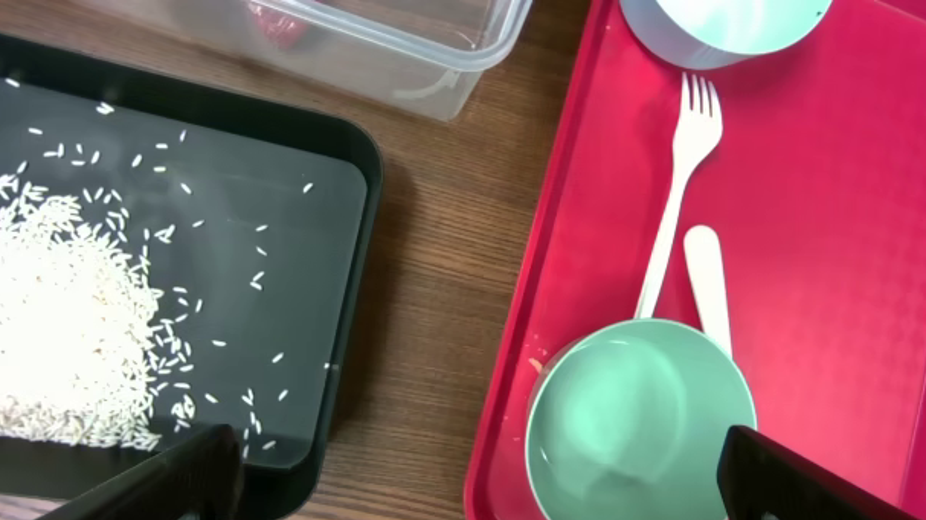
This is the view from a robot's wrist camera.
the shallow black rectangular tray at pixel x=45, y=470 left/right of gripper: left
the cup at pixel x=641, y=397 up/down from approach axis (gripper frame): down: 11 cm
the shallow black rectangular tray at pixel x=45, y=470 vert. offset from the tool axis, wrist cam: down: 10 cm
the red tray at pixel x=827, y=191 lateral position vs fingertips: right: 22 cm
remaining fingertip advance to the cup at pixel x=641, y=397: 15 cm
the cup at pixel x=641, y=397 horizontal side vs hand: right
